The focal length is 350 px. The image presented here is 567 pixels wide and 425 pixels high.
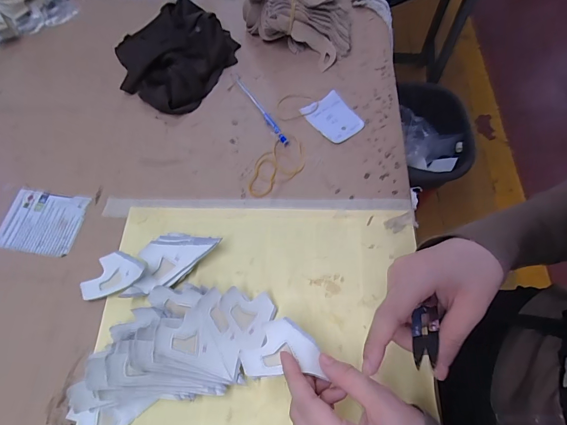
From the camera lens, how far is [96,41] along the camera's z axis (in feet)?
1.663

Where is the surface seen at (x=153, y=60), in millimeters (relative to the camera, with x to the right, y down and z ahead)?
(-165, -193, 458)

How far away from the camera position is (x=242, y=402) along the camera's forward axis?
0.297 metres

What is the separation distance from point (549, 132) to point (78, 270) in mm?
1842

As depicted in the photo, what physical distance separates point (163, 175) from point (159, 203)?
0.037 meters

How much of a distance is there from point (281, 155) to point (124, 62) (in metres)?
0.245

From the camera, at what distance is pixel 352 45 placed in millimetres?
499

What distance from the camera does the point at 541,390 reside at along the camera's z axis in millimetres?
328

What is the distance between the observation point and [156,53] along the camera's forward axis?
1.513 feet

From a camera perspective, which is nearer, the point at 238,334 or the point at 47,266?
the point at 238,334

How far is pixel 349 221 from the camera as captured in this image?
37.6 centimetres

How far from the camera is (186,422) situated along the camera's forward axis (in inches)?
11.42

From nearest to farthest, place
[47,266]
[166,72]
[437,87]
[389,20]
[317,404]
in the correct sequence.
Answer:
[317,404], [47,266], [166,72], [389,20], [437,87]

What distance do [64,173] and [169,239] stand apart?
0.532ft

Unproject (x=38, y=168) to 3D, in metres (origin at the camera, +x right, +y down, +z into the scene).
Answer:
(-0.292, -0.051, 0.420)

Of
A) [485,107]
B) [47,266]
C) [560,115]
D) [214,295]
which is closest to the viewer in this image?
[214,295]

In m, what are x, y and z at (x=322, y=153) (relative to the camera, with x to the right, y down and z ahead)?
(0.047, -0.069, 0.418)

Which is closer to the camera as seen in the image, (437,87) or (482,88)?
(437,87)

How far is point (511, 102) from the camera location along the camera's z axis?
1665mm

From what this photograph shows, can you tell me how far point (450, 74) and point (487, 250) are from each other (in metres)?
1.413

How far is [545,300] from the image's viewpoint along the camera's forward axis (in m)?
0.400

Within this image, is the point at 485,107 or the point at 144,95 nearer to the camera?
the point at 144,95

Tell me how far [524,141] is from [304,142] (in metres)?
1.528
